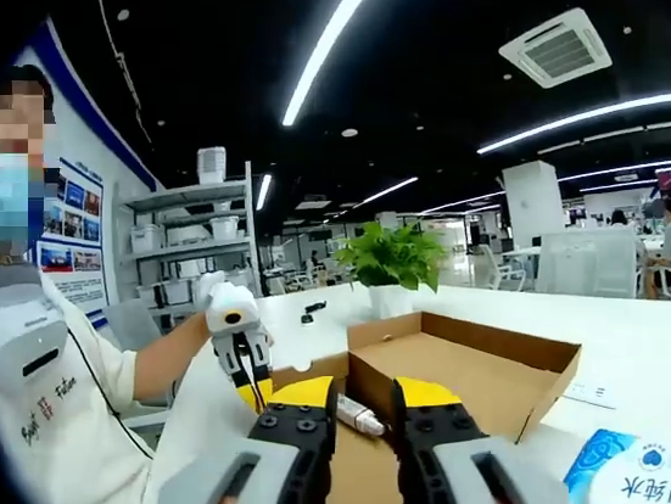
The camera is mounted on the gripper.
Between the surface at [348, 230] and the surface at [222, 291], the distance is 5.15m.
The camera's distance to the surface at [323, 140] comes out to 3.51m.
Along the camera's viewing axis, the surface at [222, 291] is 0.33m out.
